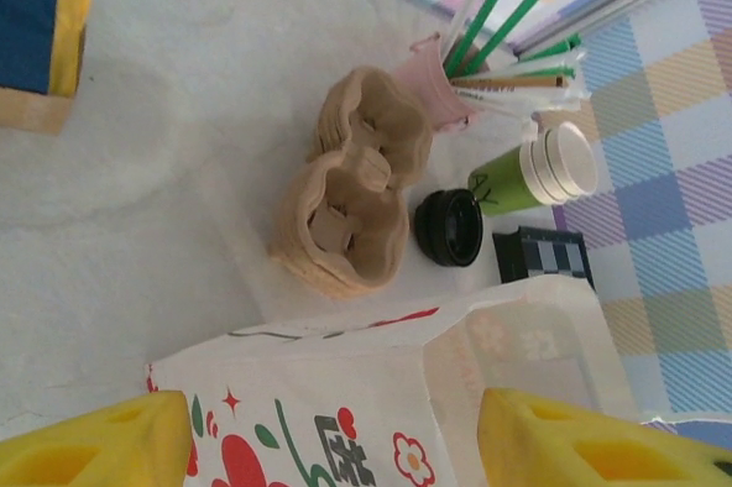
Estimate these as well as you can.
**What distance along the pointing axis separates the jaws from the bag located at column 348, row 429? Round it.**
6cm

